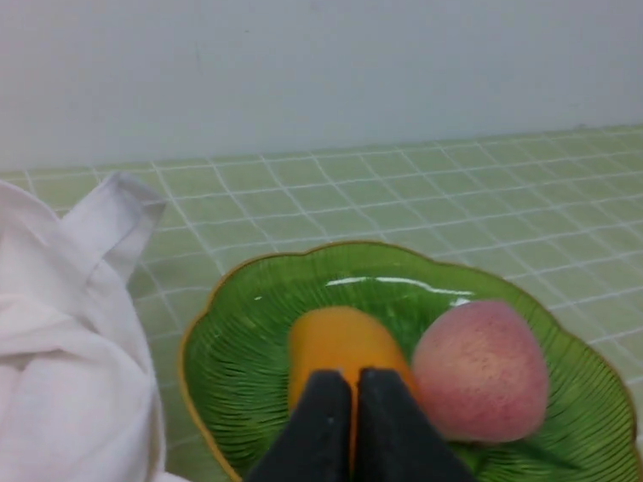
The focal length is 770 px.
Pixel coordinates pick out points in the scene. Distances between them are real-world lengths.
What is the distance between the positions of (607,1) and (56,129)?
1.730 feet

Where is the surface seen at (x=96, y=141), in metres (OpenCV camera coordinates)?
(-0.176, -0.078, 0.609)

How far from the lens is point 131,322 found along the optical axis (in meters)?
0.325

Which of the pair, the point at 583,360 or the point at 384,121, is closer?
the point at 583,360

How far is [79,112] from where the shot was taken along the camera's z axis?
587mm

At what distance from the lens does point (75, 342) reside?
337 millimetres

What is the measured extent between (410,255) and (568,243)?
0.198 m

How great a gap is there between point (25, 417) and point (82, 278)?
0.201ft

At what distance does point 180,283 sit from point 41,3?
0.704ft

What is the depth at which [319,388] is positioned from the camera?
0.107 meters

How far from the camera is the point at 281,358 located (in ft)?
1.494

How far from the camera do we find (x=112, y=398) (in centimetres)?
31.1

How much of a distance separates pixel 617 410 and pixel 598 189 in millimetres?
367

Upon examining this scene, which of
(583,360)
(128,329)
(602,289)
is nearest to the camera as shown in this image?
(128,329)

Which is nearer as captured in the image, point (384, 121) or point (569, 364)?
point (569, 364)

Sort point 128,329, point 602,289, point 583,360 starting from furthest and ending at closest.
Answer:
point 602,289 > point 583,360 > point 128,329

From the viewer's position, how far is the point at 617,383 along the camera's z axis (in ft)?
1.427

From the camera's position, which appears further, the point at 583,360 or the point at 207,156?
the point at 207,156

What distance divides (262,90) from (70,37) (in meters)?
0.161

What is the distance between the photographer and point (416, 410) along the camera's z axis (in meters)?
0.100

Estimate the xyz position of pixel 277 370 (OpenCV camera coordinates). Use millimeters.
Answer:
(-26, 75, 446)

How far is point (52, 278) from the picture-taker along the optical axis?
35.8cm

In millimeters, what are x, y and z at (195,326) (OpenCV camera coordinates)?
(-68, 47, 420)
